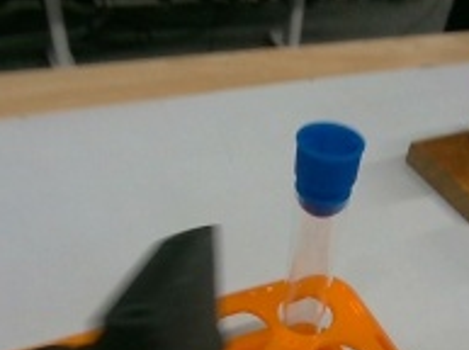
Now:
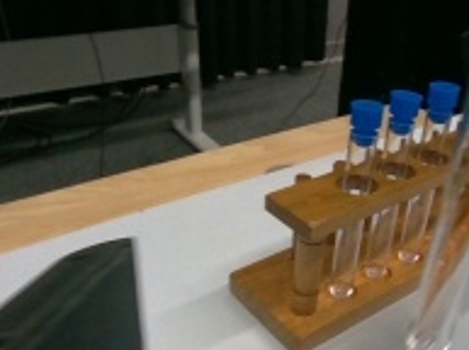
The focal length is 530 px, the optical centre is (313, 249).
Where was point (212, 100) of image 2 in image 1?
[310, 18]
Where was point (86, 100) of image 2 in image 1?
[187, 1]
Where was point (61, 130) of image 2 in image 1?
[161, 26]
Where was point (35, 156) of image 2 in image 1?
[135, 48]
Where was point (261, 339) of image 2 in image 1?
[439, 205]
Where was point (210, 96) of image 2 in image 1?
[309, 12]
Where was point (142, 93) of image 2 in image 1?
[241, 1]
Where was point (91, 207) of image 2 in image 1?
[255, 73]
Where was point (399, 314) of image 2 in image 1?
out of view
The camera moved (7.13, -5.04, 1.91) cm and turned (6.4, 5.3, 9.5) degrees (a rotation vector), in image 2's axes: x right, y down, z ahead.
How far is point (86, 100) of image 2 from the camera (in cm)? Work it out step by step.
Match in image 1: (187, 1)
Lens distortion: small
Corrected for the turn = (187, 1) rotated by (-6.4, -5.3, -9.5) degrees = (106, 91)
Parallax in x = 106 - 86 = 20 px
Pixels from centre = 106 - 313 = -207 px
Depth = (focal length * move right - pixels from centre * move ahead) / parallax = (530 * 7.13 - (-207) * 1.91) / 20 = (3778.9 - (-395.37)) / 20 = 4174.27 / 20 = 208.7 cm
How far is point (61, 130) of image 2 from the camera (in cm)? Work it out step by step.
Match in image 1: (161, 26)
Lens distortion: small
Corrected for the turn = (161, 26) rotated by (-6.4, -5.3, -9.5) degrees = (83, 118)
Parallax in x = 83 - 61 = 22 px
Pixels from centre = 83 - 313 = -230 px
Depth = (focal length * move right - pixels from centre * move ahead) / parallax = (530 * 7.13 - (-230) * 1.91) / 22 = (3778.9 - (-439.3)) / 22 = 4218.2 / 22 = 191.7 cm
